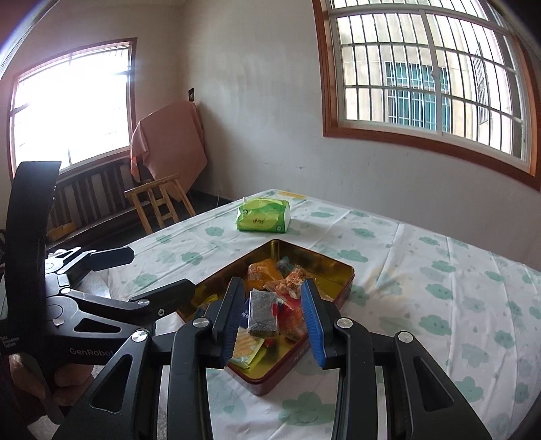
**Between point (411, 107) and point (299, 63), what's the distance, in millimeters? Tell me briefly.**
Close to 851 millimeters.

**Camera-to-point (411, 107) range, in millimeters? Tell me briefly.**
It's about 965 millimeters away.

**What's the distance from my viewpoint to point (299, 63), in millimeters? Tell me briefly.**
Close to 1157 millimeters.

